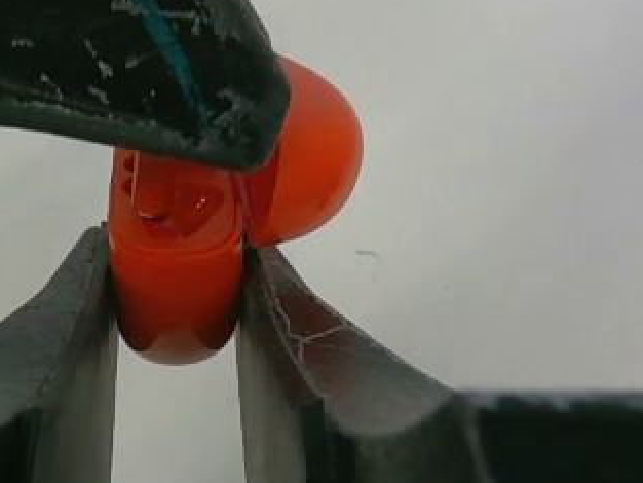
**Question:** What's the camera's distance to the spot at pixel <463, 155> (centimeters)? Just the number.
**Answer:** 39.4

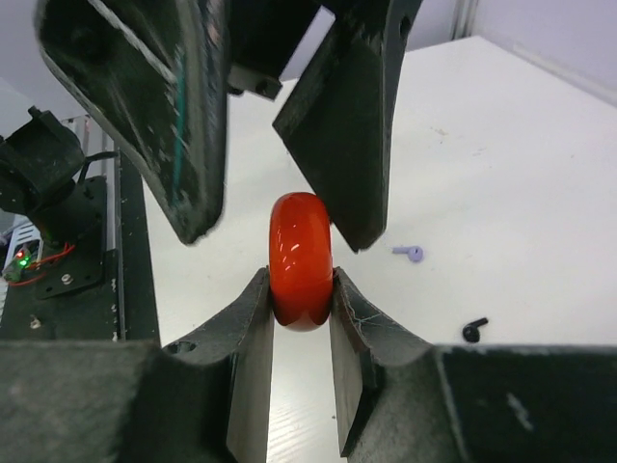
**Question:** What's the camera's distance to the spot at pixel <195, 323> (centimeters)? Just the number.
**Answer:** 37.1

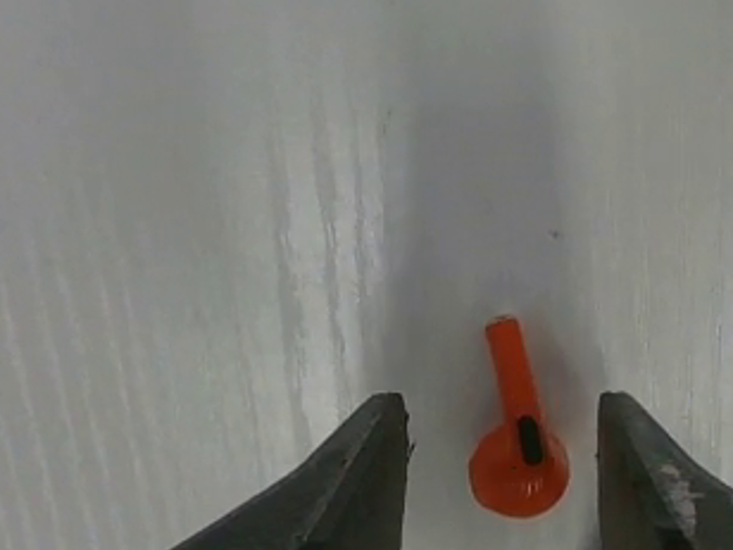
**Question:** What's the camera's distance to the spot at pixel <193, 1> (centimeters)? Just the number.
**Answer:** 14.9

